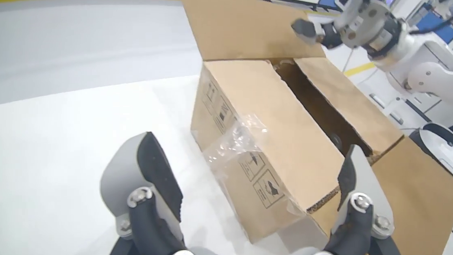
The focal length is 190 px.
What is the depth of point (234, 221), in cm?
31.8
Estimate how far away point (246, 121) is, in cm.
22.9
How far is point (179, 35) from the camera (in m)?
1.61
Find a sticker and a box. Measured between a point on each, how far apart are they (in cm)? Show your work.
Sticker: at (266, 186), depth: about 22.1 cm
Box: at (277, 172), depth: about 20.1 cm
Gap in the image plane: about 2.3 cm
Depth gap = 22.1 - 20.1 = 2.0 cm
Straight-line distance = sqrt(gap in the image plane^2 + depth gap^2) = sqrt(2.3^2 + 2.0^2) = 3.0 cm
